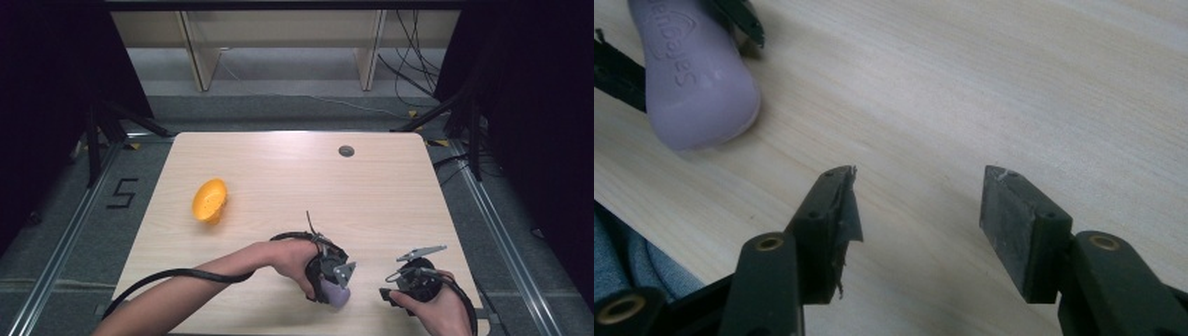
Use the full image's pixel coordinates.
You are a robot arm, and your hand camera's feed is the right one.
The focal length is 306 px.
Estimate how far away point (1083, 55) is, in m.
0.132
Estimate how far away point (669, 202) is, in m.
0.155
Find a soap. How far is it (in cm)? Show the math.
Location: (692, 77)
Edges: (647, 77), (740, 60)
Apparent size = sqrt((740 - 647)^2 + (77 - 60)^2) = 95 px
Real size ≈ 3.8 cm
Depth = focal length * real size / apparent size = 306 * 3.8 / 95 = 12.2 cm
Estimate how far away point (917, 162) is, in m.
0.137
